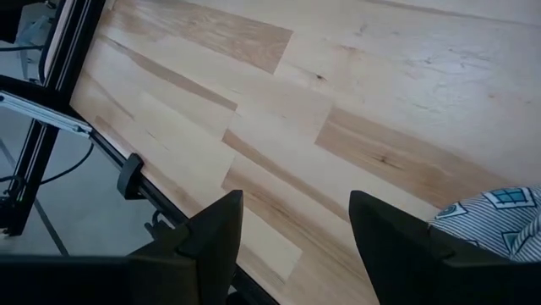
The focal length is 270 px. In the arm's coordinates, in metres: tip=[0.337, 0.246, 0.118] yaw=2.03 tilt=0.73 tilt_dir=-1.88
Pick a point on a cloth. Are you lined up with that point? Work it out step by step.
Cloth: pixel (500, 215)
Going straight down, the gripper lands at: (371, 194)
Error right in the picture ≈ 0.074 m
Error up in the picture ≈ -0.010 m
Picture right, in the arm's axes = (cos(yaw), sin(yaw)) = (cos(2.03), sin(2.03)) = (-0.443, 0.896)
Picture up, in the arm's axes = (-sin(yaw), cos(yaw)) = (-0.896, -0.443)
Move = error right × picture right + error up × picture up = 0.074 × (-0.443, 0.896) + (-0.010) × (-0.896, -0.443) = (-0.024, 0.071) m
Goal = tip + move = (0.337, 0.246) + (-0.024, 0.071) = (0.313, 0.317) m
Length of the move = √((-0.024)² + 0.071²) = 0.075 m
Lined up (within 0.02 m)? 0.075 ≥ 0.02, so no
